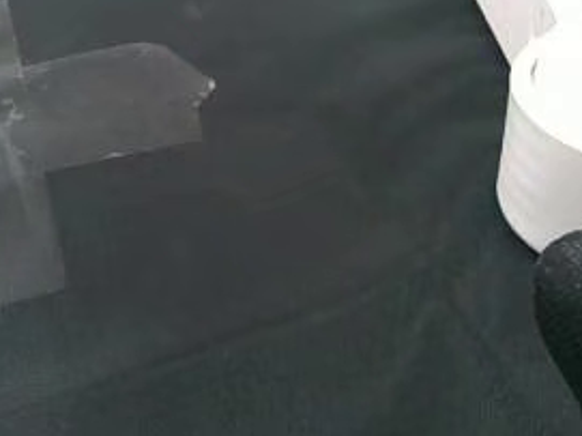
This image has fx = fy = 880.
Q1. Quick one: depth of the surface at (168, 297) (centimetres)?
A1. Approximately 19.7 centimetres.

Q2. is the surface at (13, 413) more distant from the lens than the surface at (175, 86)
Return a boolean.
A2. False

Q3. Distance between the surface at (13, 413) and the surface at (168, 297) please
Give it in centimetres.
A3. Approximately 4.2 centimetres.

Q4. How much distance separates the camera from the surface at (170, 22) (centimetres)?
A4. Approximately 28.9 centimetres.

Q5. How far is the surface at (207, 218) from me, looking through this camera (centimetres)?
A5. Approximately 21.7 centimetres.

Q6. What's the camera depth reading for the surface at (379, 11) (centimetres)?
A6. Approximately 29.3 centimetres.

